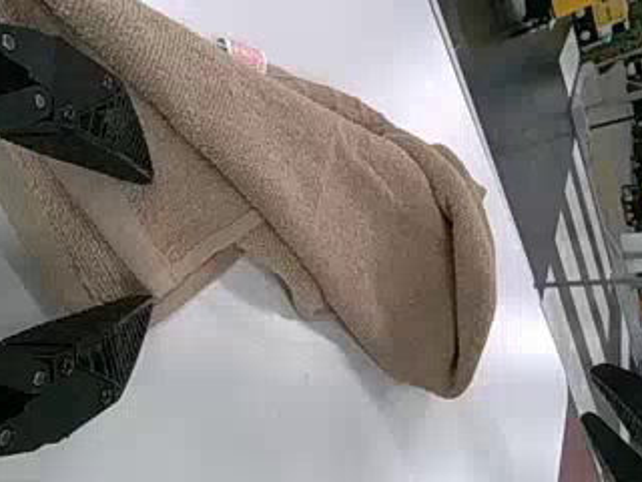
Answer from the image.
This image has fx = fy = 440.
In this image, the depth of the point at x=476, y=39 is roughly three hundred twenty-three centimetres.
Measured from the camera, the point at x=39, y=191 is seventeen centimetres away.
The camera sees the point at x=506, y=181 at a depth of three hundred thirty-one centimetres.
